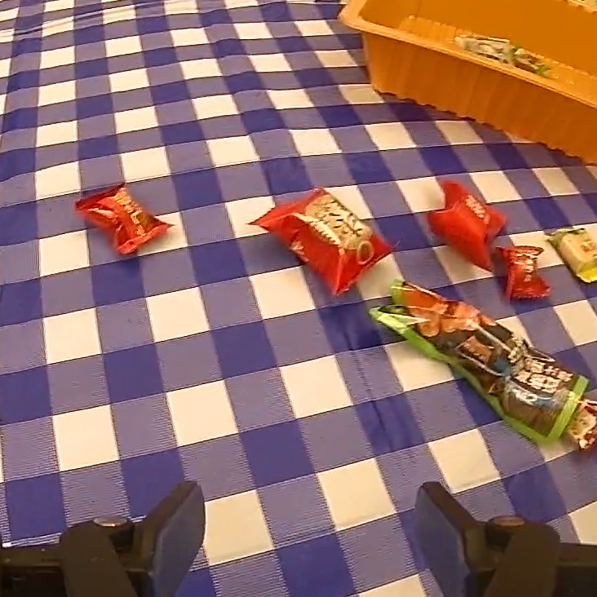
Which way should a virtual pan shift the view, left or right, so that the orange tray located at (447, 1) drifts toward the centre? right
To tow the orange tray located at (447, 1) toward the nearer side edge of the picture, do you pull it left? no
